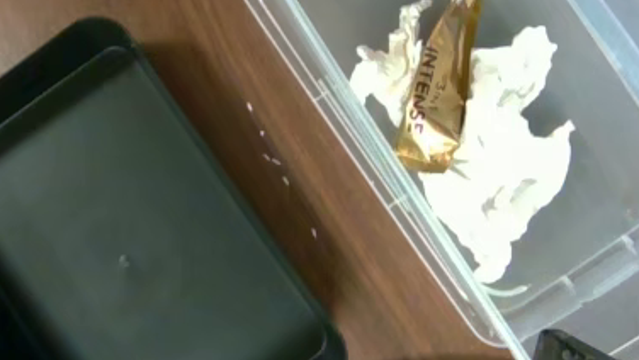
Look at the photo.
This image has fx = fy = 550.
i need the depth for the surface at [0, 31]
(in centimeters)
roughly 35.5 centimeters
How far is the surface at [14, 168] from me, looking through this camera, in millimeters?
roughly 354 millimeters
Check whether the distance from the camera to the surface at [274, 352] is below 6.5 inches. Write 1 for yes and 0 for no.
0
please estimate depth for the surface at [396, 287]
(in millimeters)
roughly 373 millimeters
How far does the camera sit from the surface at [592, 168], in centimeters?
roughly 37.8 centimeters
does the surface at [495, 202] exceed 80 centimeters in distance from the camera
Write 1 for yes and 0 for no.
0
